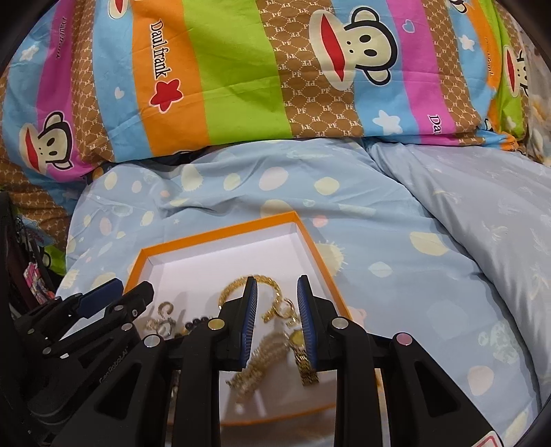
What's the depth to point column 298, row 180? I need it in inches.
12.2 in.

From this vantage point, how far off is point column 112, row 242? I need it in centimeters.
32.3 cm.

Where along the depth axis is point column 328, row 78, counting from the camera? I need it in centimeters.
31.2 cm.

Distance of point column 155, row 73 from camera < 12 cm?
Nope.

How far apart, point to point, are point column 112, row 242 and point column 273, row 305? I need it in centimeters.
34.7 cm.

